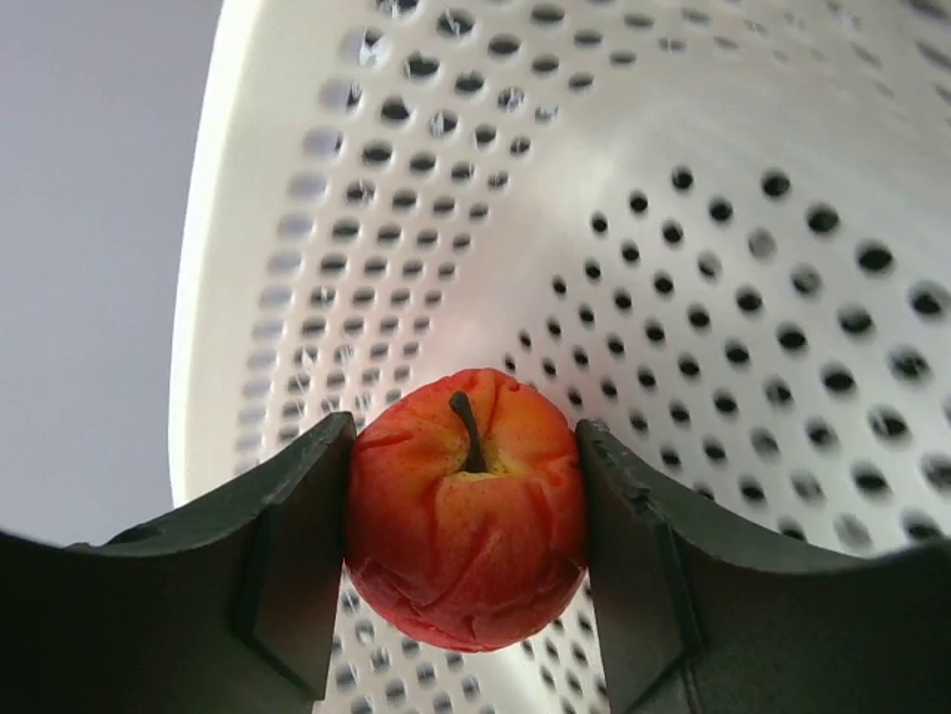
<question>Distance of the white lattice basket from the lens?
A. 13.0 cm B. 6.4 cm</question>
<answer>A</answer>
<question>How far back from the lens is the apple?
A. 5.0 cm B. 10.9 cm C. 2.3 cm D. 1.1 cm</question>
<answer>B</answer>
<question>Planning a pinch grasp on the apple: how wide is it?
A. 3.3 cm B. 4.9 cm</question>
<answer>B</answer>
